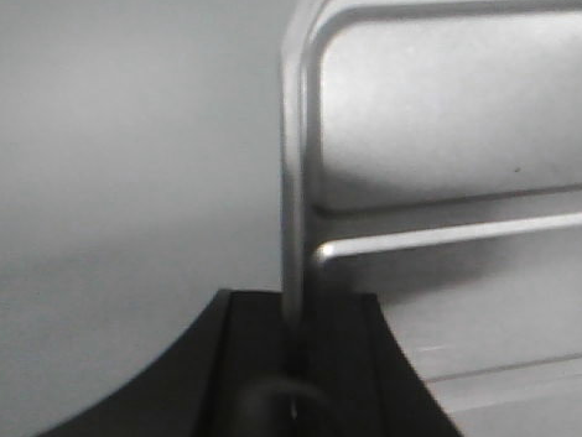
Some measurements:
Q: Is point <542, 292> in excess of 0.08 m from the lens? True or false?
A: True.
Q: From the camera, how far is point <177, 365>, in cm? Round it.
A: 9 cm.
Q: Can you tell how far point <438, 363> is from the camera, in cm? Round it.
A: About 15 cm from the camera.
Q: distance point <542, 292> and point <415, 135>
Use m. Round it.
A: Close to 0.05 m.
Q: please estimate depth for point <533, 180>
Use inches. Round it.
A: I'd estimate 5 in.
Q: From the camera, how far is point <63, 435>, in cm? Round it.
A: Around 7 cm.
